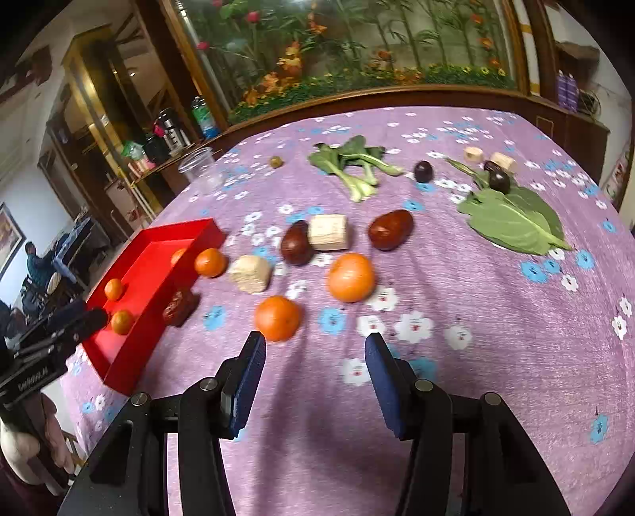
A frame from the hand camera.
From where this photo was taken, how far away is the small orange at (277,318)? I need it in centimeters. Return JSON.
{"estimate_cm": 15.9}
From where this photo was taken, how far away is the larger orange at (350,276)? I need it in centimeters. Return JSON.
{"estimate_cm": 16.1}
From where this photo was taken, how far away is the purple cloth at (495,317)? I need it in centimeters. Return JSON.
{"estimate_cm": 13.2}
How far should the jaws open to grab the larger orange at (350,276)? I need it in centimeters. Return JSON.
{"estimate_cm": 3.4}
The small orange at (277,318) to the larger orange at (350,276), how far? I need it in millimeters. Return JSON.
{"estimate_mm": 56}
